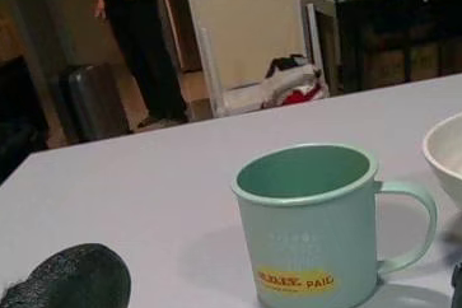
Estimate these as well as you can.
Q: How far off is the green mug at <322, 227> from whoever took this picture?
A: Around 26.2 centimeters
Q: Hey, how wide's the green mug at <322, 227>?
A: Around 10.3 centimeters
